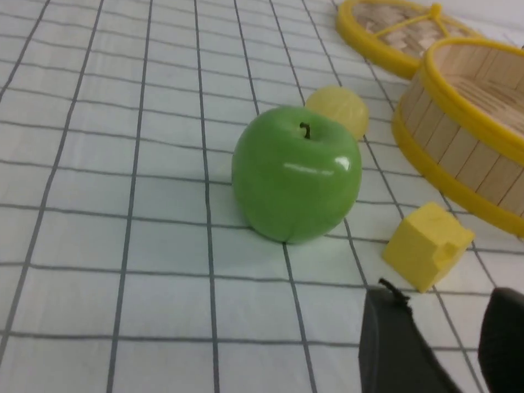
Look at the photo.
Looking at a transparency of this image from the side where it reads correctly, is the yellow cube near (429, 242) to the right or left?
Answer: right
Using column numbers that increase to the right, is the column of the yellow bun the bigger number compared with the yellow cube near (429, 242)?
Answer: no
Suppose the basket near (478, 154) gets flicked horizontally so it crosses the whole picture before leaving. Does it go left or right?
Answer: left
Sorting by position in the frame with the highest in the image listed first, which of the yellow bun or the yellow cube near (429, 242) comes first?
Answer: the yellow bun
